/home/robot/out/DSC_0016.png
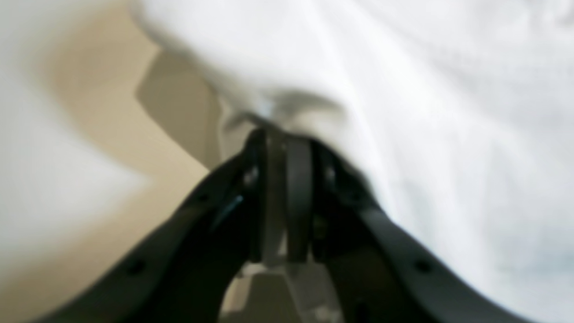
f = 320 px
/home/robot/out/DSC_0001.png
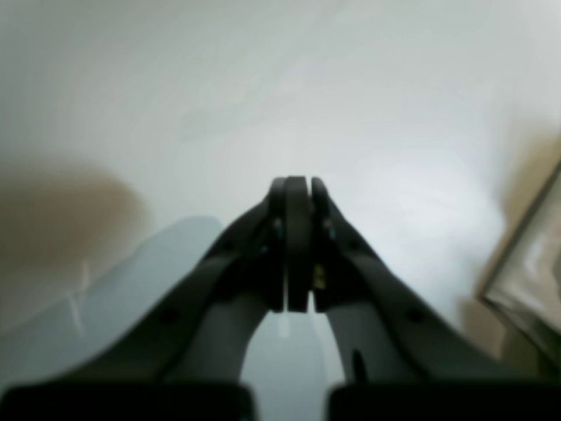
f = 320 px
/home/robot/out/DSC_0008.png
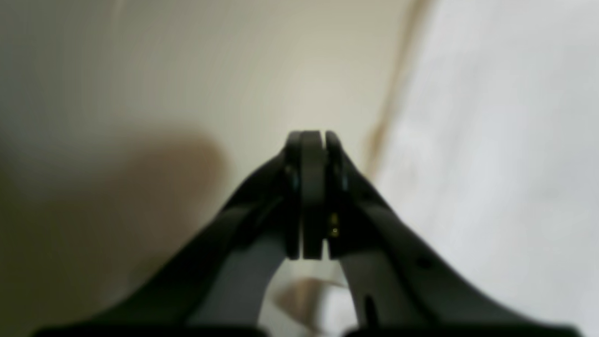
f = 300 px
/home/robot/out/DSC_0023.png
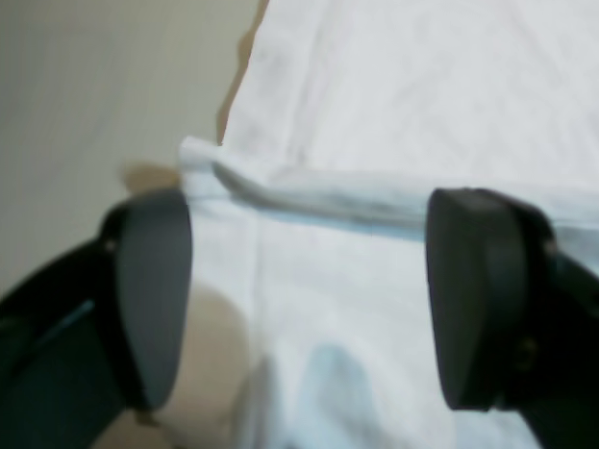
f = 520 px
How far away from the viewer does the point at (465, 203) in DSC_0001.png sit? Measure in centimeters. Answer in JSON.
{"value_cm": 21.9}
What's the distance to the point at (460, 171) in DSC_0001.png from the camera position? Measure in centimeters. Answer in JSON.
{"value_cm": 21.9}
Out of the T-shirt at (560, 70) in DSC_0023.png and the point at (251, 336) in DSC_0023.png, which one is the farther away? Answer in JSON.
{"value": "T-shirt at (560, 70) in DSC_0023.png"}
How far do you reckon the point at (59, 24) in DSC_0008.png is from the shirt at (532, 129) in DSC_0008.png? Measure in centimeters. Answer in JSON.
{"value_cm": 31.8}
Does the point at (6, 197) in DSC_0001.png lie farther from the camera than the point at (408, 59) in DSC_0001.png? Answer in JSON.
{"value": false}
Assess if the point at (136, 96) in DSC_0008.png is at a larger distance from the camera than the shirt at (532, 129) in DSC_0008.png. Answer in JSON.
{"value": true}
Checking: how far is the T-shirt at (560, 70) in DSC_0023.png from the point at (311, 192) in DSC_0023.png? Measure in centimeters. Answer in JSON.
{"value_cm": 12.7}
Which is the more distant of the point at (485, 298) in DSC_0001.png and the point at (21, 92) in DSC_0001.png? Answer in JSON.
{"value": "point at (485, 298) in DSC_0001.png"}
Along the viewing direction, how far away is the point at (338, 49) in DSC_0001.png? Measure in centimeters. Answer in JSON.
{"value_cm": 19.4}
